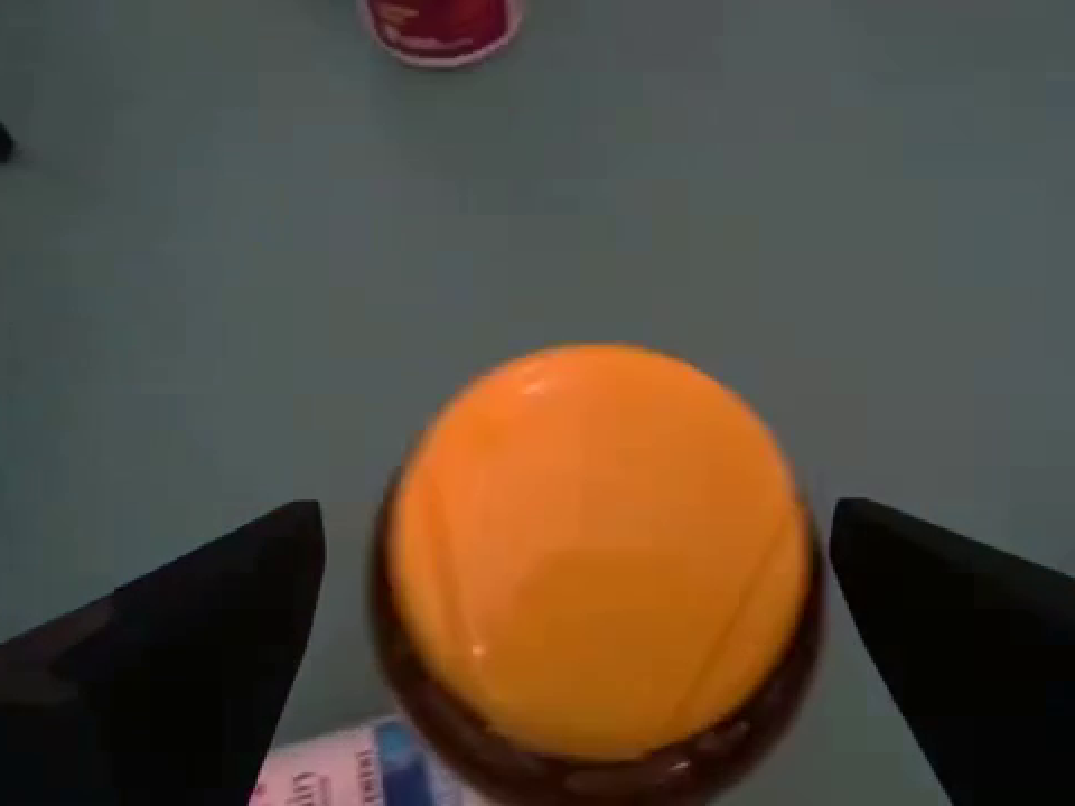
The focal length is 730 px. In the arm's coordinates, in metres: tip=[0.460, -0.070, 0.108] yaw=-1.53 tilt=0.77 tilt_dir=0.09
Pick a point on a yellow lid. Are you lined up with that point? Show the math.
Yellow lid: at (590, 538)
Where the gripper would land if lowered straight down: (581, 535)
Error right in the image ≈ 0.001 m
Error up in the image ≈ -0.008 m
Image right, in the arm's axes = (cos(yaw), sin(yaw)) = (cos(-1.53), sin(-1.53)) = (0.041, -0.999)
Image up, in the arm's axes = (-sin(yaw), cos(yaw)) = (0.999, 0.041)
Move = error right · image right + error up · image up = 0.001 · (0.041, -0.999) + (-0.008) · (0.999, 0.041) = (-0.008, -0.001) m
New position = tip + move = (0.460, -0.070) + (-0.008, -0.001) = (0.452, -0.071) m
Length of the move = √((-0.008)² + (-0.001)²) = 0.008 m
Lined up (within 0.02 m)? 0.008 < 0.02, so yes
